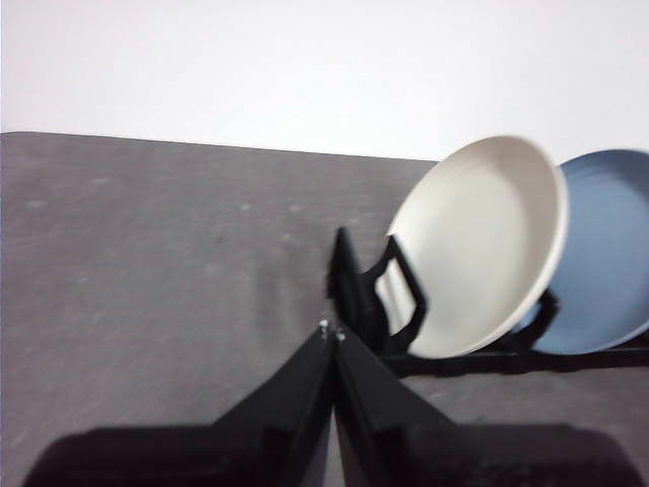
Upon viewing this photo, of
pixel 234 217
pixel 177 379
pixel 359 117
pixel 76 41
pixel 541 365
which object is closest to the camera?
pixel 177 379

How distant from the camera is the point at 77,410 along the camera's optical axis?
1.060 ft

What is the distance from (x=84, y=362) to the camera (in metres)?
0.358

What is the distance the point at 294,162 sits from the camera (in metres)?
0.733

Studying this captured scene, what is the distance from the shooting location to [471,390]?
394 mm

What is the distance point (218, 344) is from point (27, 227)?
0.266 meters

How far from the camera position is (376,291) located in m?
0.443

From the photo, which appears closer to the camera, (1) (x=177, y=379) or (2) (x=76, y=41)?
(1) (x=177, y=379)

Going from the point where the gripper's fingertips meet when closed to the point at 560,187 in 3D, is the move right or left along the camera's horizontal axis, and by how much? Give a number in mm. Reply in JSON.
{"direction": "right", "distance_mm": 163}

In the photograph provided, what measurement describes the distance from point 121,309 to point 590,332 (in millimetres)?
406

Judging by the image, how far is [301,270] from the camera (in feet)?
1.631

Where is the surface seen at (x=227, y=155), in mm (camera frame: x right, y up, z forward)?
(-162, 137, 716)

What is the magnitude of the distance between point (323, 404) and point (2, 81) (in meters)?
0.765

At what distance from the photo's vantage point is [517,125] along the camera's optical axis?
0.811m

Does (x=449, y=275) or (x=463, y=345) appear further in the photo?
(x=449, y=275)

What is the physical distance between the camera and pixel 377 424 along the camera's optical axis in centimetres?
7.8

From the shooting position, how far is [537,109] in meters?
0.798

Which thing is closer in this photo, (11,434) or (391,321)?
(11,434)

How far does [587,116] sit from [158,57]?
0.719 metres

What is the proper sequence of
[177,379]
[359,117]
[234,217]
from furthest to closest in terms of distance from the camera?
[359,117]
[234,217]
[177,379]

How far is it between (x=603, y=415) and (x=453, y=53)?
1.823ft

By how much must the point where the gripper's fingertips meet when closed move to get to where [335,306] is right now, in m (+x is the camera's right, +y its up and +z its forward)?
(0.003, -0.035, 0.322)

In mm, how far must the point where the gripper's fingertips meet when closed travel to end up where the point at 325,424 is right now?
28

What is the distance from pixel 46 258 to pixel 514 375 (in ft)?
1.501

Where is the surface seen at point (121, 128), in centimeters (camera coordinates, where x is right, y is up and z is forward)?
(-32.6, 17.9, 71.5)

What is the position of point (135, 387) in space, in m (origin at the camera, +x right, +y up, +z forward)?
(-0.147, -0.107, 0.346)

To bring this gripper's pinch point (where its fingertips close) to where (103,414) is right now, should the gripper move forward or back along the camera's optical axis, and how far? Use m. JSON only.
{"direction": "forward", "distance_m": 0.191}
